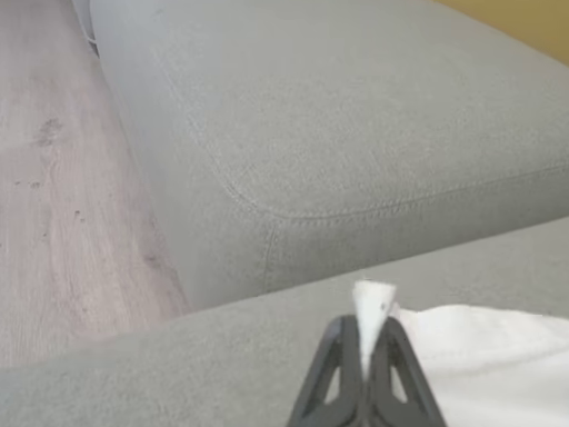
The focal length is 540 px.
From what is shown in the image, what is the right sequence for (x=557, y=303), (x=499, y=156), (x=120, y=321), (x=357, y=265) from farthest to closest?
(x=120, y=321) > (x=499, y=156) > (x=357, y=265) > (x=557, y=303)

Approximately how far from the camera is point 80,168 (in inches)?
47.51

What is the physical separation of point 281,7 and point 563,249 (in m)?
0.633

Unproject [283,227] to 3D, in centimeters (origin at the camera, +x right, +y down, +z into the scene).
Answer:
(0.0, 1.2, 46.3)

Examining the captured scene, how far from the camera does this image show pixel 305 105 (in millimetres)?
574

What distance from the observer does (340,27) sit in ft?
2.562

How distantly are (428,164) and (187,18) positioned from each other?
482 millimetres

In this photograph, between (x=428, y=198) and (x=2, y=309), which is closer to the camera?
(x=428, y=198)

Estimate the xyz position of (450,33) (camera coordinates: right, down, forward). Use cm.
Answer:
(23.8, -25.6, 79.0)

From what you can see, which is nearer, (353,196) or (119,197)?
(353,196)

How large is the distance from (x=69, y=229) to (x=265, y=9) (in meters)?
0.512

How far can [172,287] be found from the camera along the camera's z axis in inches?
34.80

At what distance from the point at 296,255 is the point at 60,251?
641 mm

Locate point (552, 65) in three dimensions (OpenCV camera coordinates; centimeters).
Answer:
(36.0, -20.2, 72.0)

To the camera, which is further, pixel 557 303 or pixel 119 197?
pixel 119 197

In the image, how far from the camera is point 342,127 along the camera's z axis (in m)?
0.538

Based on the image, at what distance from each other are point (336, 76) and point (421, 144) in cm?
15.5

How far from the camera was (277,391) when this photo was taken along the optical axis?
0.257 meters

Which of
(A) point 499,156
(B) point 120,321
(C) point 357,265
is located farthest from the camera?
(B) point 120,321

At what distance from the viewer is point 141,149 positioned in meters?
0.803

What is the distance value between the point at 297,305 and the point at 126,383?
0.342ft

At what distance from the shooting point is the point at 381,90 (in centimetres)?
59.9

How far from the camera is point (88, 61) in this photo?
1.728 m
